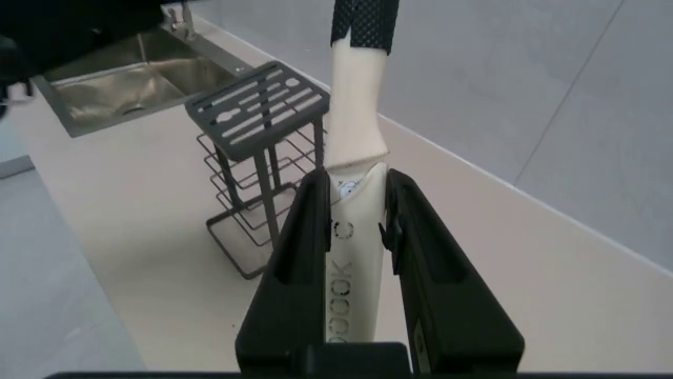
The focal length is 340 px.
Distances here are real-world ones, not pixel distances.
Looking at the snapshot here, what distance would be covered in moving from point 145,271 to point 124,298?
37 mm

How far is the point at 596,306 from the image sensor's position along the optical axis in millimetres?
398

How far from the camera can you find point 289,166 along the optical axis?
1.793 ft

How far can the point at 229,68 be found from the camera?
78.1cm

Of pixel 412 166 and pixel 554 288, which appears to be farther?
pixel 412 166

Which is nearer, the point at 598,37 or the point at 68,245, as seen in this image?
the point at 598,37

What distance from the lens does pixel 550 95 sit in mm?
435

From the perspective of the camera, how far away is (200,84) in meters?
0.72

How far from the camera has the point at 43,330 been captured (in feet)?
3.67

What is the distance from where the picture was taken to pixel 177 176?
521mm

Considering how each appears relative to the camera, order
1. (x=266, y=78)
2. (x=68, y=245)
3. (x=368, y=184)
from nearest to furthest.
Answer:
(x=368, y=184) < (x=266, y=78) < (x=68, y=245)

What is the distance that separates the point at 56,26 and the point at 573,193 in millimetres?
577

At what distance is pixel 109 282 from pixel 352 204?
0.40 m

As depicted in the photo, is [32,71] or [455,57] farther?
[455,57]

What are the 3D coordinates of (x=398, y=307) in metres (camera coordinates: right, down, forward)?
(0.073, 0.134, 0.388)

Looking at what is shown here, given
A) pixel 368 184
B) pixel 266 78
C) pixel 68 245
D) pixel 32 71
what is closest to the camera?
pixel 368 184

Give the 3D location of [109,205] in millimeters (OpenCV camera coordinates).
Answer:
(-312, 23, 475)

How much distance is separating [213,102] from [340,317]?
0.927ft

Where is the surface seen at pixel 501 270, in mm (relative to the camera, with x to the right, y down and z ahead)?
(211, 101, 428)

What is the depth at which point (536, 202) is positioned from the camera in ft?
1.70

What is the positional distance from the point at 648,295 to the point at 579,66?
0.947 ft

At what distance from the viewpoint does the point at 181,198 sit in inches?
19.30

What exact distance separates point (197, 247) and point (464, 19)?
470 mm
